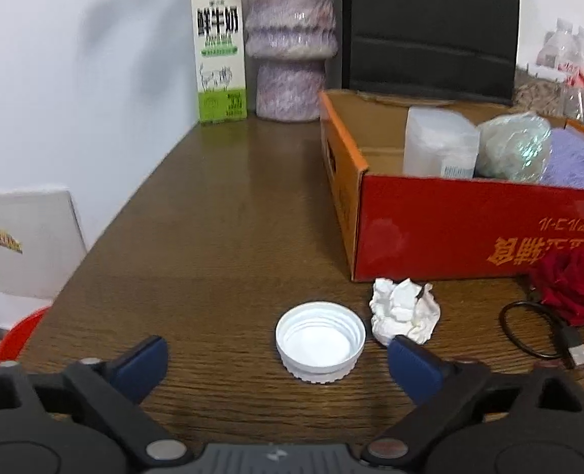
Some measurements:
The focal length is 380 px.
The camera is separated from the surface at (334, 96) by 38.0 cm.
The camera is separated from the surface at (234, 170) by 38.2 cm.
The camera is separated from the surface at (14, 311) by 96.6 cm.
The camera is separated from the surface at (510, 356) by 17.1 cm.
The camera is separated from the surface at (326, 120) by 31.4 cm.
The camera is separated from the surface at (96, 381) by 7.9 cm.
